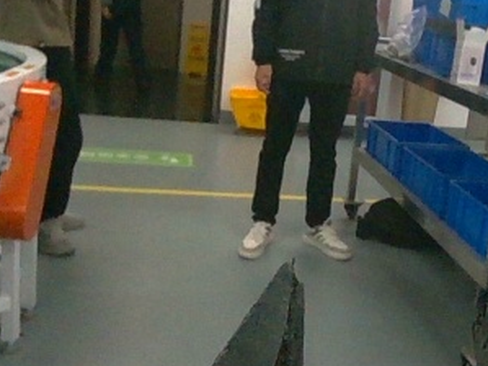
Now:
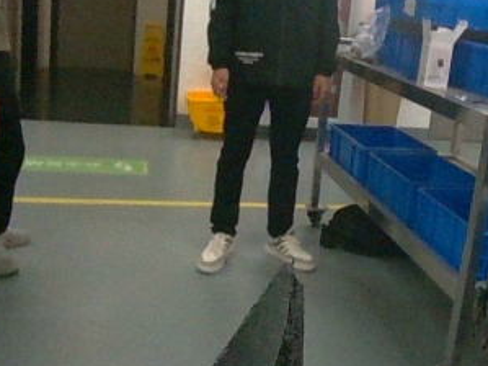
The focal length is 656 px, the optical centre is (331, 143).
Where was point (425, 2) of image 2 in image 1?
[459, 3]
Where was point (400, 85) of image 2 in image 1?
[434, 82]
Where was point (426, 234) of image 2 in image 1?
[457, 224]
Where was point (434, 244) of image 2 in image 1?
[464, 233]
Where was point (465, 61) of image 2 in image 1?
out of view
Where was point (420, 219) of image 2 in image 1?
[451, 210]
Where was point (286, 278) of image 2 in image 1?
on the gripper
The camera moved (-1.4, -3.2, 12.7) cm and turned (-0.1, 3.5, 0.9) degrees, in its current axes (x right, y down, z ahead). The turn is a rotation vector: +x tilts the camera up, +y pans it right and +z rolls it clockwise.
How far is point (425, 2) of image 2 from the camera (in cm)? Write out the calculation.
In image 1: (459, 3)
Lens distortion: small
Without the rotation = (459, 3) rotated by (0.1, -3.5, -0.9) degrees = (416, 2)
Parallax in x = 416 - 425 = -9 px, too small to triangulate
Depth by eye ~ 246.2 cm
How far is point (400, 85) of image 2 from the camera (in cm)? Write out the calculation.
In image 1: (434, 82)
Lens distortion: small
Without the rotation = (434, 82) rotated by (0.1, -3.5, -0.9) degrees = (392, 80)
Parallax in x = 392 - 400 = -8 px, too small to triangulate
Depth by eye ~ 241.5 cm
